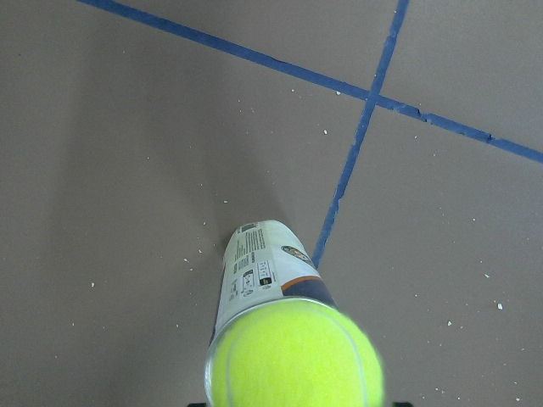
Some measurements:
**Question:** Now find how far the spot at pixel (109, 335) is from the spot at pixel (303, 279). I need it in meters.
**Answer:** Approx. 0.27 meters

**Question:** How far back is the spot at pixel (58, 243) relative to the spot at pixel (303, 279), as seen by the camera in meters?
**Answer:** Approx. 0.16 meters

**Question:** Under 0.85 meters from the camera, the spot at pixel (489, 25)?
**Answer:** Yes

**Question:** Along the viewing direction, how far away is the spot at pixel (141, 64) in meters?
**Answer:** Approx. 0.35 meters

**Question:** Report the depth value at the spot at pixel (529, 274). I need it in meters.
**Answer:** Approx. 0.41 meters

